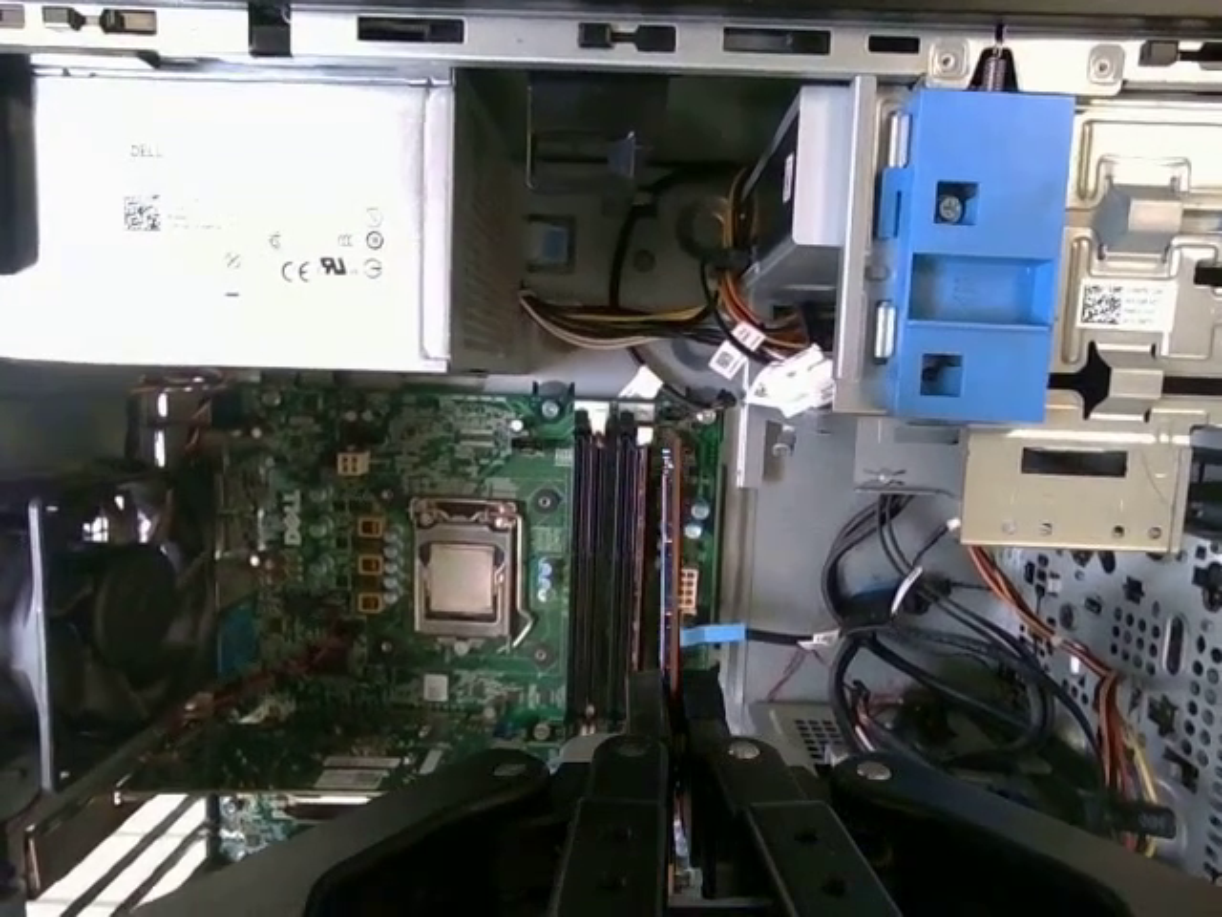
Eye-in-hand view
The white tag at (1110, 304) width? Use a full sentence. The breadth of the white tag at (1110, 304) is about 0.5 in.
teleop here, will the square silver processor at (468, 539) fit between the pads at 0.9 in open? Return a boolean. False
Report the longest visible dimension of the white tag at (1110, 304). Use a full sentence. The maximum extent of the white tag at (1110, 304) is roughly 1.0 in.
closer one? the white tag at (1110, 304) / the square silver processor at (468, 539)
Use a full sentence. In this photo, of the white tag at (1110, 304) and the square silver processor at (468, 539), the one closer to the camera is the white tag.
